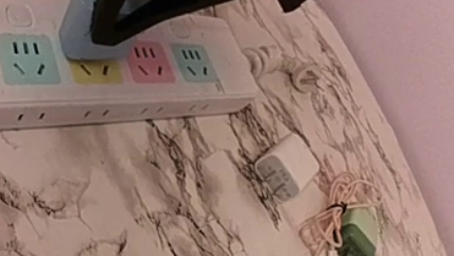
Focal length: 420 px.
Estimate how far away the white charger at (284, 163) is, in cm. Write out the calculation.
True size ≈ 4.0 cm
Opposite edges: (272, 147), (303, 188)
Apparent size = sqrt((303 - 272)^2 + (188 - 147)^2) = 51 px
Depth = focal length * true size / apparent size = 420 * 4.0 / 51 = 32.9 cm
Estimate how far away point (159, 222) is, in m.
0.26
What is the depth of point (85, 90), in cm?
23.5
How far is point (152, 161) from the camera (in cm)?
27.6
